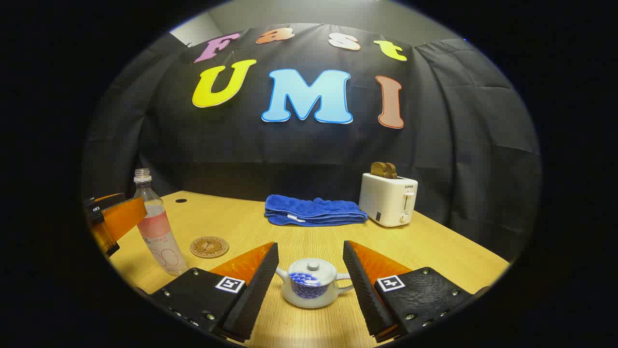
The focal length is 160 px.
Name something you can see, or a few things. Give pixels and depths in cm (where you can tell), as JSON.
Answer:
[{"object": "bottle", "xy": [158, 226]}, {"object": "round cork coaster", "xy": [209, 246], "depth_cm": 24.9}, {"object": "folded blue towel", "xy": [314, 211], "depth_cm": 47.9}, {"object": "small white teapot", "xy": [312, 283], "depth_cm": 12.4}, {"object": "white toaster", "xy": [389, 199], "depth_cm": 40.7}]

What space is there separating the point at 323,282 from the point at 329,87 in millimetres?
735

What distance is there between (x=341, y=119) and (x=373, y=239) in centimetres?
51.8

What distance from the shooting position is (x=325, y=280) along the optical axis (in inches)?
5.01

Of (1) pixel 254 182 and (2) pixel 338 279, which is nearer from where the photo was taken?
(2) pixel 338 279

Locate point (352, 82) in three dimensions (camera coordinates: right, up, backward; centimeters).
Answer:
(20.1, 51.5, -57.5)

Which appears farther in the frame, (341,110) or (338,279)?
(341,110)

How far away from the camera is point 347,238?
0.359 m

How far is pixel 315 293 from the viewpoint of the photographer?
0.411ft

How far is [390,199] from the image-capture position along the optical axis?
40.5cm

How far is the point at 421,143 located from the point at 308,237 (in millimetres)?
731

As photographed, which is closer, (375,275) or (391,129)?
(375,275)

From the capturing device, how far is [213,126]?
1.894ft

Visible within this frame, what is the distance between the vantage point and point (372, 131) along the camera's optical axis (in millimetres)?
611

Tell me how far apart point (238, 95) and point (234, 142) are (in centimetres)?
26.5

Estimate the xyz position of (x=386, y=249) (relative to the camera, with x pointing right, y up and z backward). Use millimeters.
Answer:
(181, -186, -292)

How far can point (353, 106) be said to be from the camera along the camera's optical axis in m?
0.589

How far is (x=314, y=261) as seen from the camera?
0.480 feet
